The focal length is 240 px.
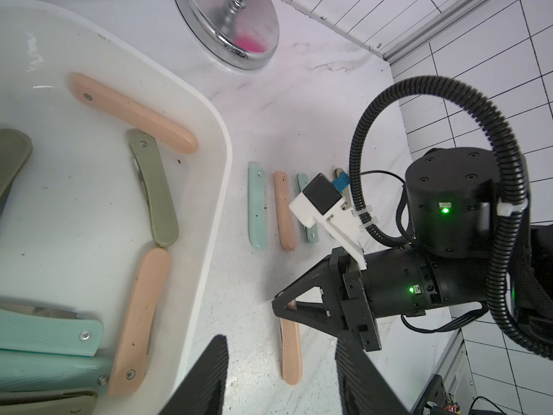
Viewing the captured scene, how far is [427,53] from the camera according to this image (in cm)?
66.4

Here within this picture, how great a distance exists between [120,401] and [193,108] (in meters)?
0.214

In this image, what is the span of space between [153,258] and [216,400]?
146 mm

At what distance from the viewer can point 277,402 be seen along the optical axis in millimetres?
266

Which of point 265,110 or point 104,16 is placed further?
point 265,110

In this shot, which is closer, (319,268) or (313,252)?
(319,268)

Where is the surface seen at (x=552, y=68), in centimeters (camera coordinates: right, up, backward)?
(58.1, 27.6, -50.9)

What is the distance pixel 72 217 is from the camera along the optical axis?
17.7 centimetres

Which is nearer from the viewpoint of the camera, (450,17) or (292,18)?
(292,18)

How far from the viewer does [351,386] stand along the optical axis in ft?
0.247

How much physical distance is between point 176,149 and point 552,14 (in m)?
0.795

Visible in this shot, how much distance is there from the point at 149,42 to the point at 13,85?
0.417 feet

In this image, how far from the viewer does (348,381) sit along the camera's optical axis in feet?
0.256

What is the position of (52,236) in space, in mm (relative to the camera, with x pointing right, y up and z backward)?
(-160, -20, -168)

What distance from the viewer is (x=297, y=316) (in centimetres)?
25.0

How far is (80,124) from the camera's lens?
189 millimetres

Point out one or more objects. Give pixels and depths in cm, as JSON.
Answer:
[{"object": "storage box", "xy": [212, 115], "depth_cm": 20.3}]

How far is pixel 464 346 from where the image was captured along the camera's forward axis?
0.658 metres
